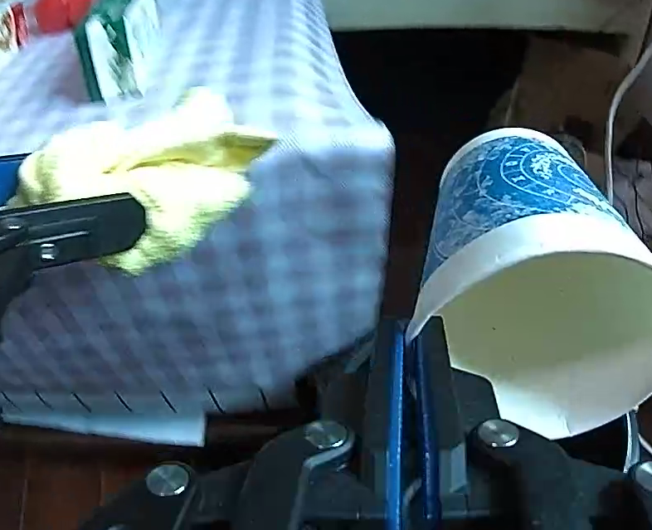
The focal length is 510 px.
**The point at (316, 286) is how far from the camera?
a) 704 mm
b) 345 mm**
b

**i need the depth for the point at (406, 128)
a) 1618 mm
b) 1034 mm
c) 660 mm
d) 422 mm**
b

**between the point at (10, 248) and the point at (572, 372) which is further from camera
a) the point at (10, 248)
b) the point at (572, 372)**
b

